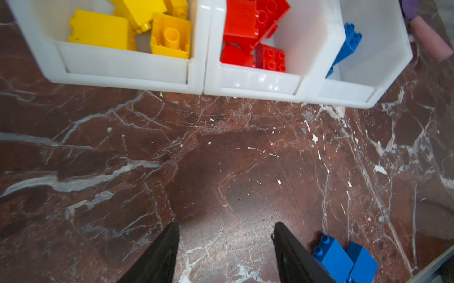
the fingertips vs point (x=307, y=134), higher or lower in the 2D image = lower
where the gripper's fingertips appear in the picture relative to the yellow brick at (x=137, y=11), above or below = below
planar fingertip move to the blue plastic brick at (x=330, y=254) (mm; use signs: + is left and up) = -120, -103
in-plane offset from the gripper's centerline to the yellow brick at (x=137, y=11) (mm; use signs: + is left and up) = 74, 119
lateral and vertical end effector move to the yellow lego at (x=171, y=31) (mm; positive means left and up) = 49, 105
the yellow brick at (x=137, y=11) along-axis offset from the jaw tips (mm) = 104
